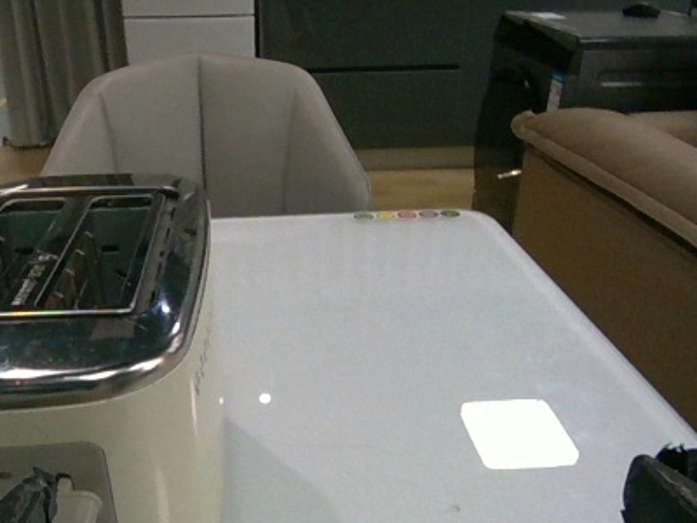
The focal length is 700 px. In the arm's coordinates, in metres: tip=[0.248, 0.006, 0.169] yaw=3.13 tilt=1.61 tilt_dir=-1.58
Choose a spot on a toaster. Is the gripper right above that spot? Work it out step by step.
Toaster: at (28, 403)
Going straight down, the gripper lands: below the picture
Error right in the picture ≈ -0.095 m
Error up in the picture ≈ 0.133 m
Picture right, in the arm's axes = (cos(yaw), sin(yaw)) = (cos(3.13), sin(3.13)) = (-1.000, 0.012)
Picture up, in the arm's axes = (-sin(yaw), cos(yaw)) = (-0.012, -1.000)
Move = error right × picture right + error up × picture up = -0.095 × (-1.000, 0.012) + 0.133 × (-0.012, -1.000) = (0.093, -0.134) m
Goal = tip + move = (0.248, 0.006) + (0.093, -0.134) = (0.341, -0.128) m
Distance to move = √(0.093² + (-0.134)²) = 0.163 m
Lined up (within 0.02 m)? 0.163 ≥ 0.02, so no
